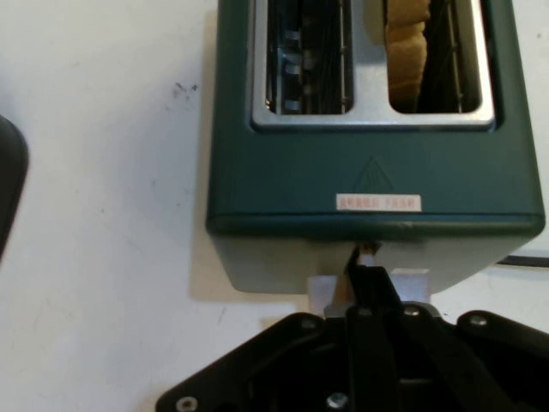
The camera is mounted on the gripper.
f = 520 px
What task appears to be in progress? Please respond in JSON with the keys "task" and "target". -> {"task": "operating the toaster", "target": "the near end of the toaster"}
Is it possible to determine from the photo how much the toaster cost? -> No, the photo cannot show that.
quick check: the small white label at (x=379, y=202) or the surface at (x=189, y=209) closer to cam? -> the small white label at (x=379, y=202)
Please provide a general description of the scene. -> A dark green toaster with two slots stands on a white surface, and a slice of bread is visible in the right-hand slot. A black robotic gripper reaches in from the bottom of the view towards the near end of the toaster. Part of a dark object is visible at the left edge.
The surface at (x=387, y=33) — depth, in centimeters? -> 20.3 cm
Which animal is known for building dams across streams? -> The beaver.
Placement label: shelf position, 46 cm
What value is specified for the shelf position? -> 46 cm
